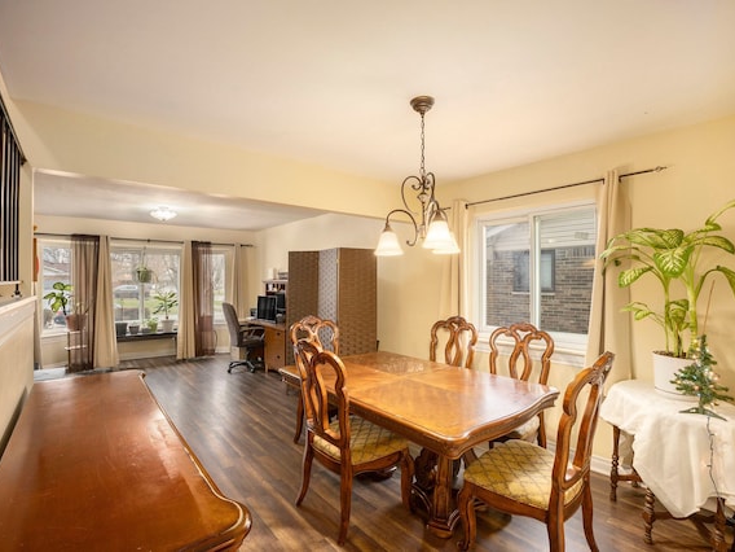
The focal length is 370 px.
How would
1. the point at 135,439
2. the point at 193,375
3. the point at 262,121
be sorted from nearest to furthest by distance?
1. the point at 135,439
2. the point at 262,121
3. the point at 193,375

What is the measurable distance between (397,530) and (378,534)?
0.38 ft

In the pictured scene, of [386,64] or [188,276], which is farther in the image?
[188,276]

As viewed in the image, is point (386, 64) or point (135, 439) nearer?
point (135, 439)

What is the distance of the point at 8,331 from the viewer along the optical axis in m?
1.37

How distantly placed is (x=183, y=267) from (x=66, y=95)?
499 centimetres

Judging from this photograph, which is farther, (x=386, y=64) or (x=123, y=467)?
(x=386, y=64)

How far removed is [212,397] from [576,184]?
14.5 ft

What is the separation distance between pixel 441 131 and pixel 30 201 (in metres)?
2.58

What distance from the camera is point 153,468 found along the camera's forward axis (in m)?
1.12

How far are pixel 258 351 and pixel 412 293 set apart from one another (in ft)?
10.4

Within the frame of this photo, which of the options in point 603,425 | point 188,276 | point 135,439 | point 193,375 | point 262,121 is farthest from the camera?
point 188,276

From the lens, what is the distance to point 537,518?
5.44ft

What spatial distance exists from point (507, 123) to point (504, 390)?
1.71 meters

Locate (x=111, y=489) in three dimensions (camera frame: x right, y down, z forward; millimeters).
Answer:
(-685, 570, 995)

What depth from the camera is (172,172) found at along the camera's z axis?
2639 millimetres

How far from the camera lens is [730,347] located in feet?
7.67

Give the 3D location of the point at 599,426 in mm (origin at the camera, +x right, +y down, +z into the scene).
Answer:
(1773, 1151, 2864)

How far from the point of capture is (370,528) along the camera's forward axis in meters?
2.14

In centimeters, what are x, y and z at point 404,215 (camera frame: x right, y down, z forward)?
(40, -65, 405)

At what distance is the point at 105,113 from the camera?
2299 mm

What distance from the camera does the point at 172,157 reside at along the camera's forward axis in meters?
2.64

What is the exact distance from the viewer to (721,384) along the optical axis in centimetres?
237
